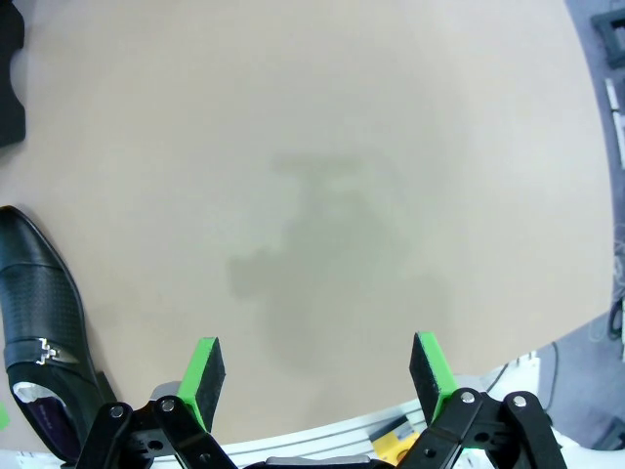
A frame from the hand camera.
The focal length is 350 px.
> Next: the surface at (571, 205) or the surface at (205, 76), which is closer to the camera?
the surface at (205, 76)
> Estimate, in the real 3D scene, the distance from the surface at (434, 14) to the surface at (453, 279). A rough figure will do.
0.30m
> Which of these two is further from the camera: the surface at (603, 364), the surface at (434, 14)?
the surface at (603, 364)
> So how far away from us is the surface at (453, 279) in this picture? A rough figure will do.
0.36m
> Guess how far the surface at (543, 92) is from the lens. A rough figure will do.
0.35m
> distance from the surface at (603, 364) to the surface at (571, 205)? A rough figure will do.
1.94m
